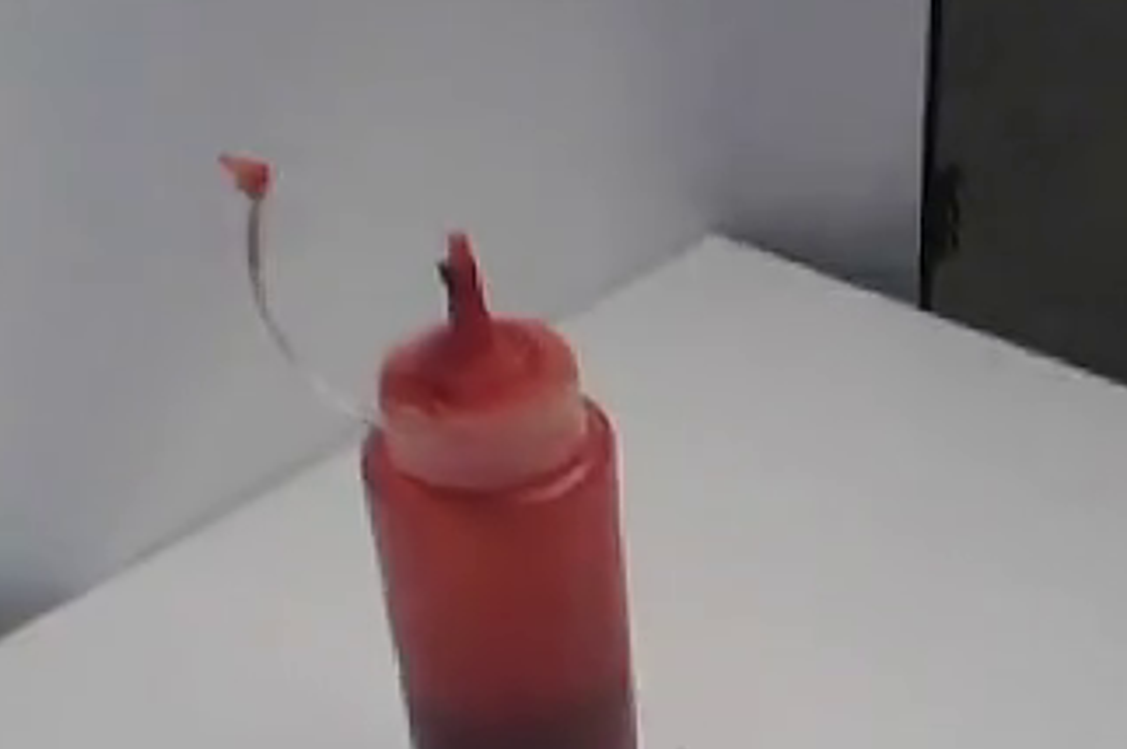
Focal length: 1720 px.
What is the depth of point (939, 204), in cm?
88.2
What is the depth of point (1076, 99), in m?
2.640
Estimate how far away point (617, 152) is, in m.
0.775
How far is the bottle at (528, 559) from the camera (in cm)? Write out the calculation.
Real span ≈ 6.3 cm
Opposite edges: (382, 584), (620, 544)
Span in the image = √((620 - 382)² + (584 - 544)²) = 241 px
Distance from the camera = focal length · real span / span in the image = 1720 · 6.3 / 241 = 45.0 cm
